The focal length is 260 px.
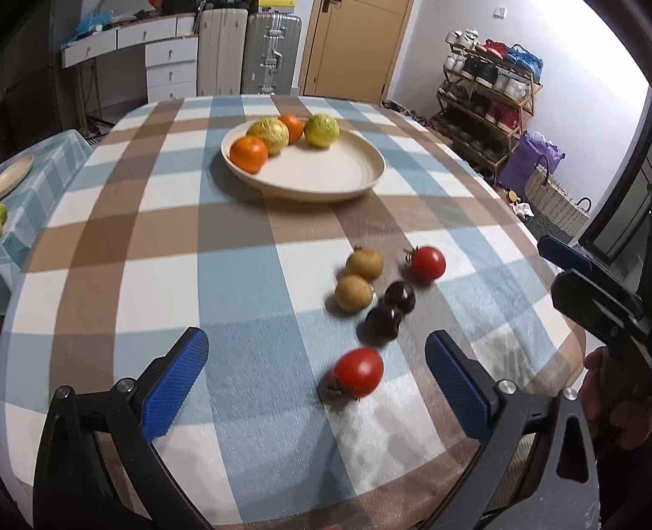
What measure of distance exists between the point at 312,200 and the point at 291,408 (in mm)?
178

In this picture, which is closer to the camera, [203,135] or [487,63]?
[203,135]

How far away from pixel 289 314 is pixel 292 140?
0.248 meters

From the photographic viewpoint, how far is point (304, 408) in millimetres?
139

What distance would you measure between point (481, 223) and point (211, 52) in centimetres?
173.6

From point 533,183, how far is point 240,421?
128.4 cm

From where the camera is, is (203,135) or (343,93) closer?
(203,135)

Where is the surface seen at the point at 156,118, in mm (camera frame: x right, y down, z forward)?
(-311, -268, 350)

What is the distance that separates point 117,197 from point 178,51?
159.1 centimetres

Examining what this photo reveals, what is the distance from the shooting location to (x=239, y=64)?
1.240m

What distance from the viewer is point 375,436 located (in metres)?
0.134

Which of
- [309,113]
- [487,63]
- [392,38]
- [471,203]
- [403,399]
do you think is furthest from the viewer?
[392,38]

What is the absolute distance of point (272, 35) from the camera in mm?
1133

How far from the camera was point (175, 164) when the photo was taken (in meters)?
0.266

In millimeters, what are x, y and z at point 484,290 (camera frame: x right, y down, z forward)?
(164, 28, 234)

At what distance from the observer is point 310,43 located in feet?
5.370

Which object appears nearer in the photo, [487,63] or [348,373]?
[348,373]

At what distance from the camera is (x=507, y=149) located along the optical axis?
49.10 inches

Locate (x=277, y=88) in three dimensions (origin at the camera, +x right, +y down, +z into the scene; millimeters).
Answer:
(-321, -1197, 1466)

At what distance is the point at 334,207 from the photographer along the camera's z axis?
26.3cm

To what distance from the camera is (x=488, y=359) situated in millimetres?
182

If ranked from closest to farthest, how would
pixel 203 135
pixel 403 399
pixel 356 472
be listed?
pixel 356 472 → pixel 403 399 → pixel 203 135

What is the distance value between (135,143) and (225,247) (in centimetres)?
28.2
